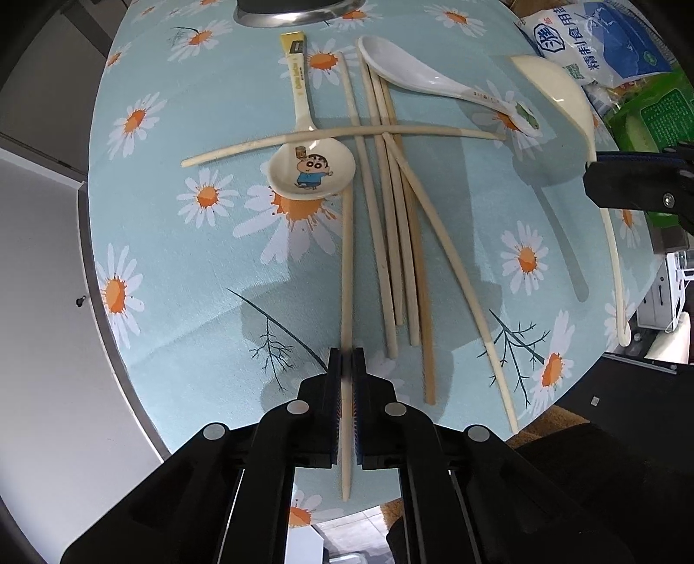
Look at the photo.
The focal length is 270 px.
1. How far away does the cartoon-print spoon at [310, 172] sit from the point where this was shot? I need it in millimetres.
127
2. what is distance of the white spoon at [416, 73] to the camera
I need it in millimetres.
121
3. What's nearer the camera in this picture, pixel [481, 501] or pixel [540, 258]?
pixel [481, 501]
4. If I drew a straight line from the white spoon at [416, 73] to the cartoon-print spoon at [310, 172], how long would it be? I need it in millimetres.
95
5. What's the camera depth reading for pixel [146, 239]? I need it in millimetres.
126
